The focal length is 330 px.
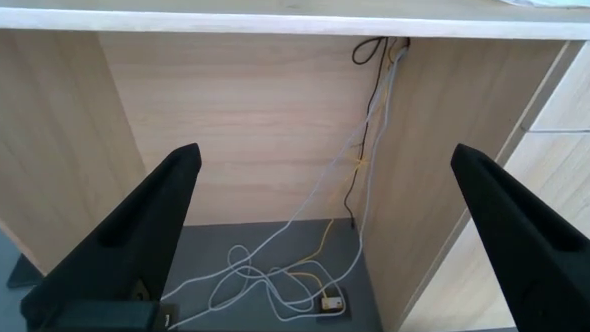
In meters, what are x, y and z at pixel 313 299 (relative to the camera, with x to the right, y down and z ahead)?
(0.067, 0.460, 1.142)

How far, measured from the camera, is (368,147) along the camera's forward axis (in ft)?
3.570

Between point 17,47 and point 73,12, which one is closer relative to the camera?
point 73,12

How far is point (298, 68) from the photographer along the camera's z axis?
0.918 m

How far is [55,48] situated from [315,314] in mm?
1012

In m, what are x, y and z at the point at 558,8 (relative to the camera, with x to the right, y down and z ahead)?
(0.327, -0.195, 0.400)

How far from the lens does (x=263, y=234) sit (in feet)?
4.292

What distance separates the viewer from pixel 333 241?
50.73 inches

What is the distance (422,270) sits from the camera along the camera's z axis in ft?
2.641

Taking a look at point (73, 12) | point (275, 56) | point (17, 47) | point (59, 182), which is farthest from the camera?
point (275, 56)

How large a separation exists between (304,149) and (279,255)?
423mm

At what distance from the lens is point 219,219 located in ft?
4.365

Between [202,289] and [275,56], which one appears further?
[202,289]

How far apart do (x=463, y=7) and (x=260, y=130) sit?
2.410 ft

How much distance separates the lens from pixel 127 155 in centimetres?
98.6

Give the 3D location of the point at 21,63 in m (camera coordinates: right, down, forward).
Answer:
(-0.474, -0.178, 0.593)

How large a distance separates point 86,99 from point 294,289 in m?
0.852

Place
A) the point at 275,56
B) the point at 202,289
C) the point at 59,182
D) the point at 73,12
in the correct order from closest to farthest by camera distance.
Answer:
1. the point at 73,12
2. the point at 59,182
3. the point at 275,56
4. the point at 202,289

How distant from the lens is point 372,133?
1.053 m

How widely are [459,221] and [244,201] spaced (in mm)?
806

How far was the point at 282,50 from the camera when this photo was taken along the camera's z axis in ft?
2.886

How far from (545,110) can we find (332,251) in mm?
926

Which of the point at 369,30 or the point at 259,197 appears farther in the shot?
the point at 259,197
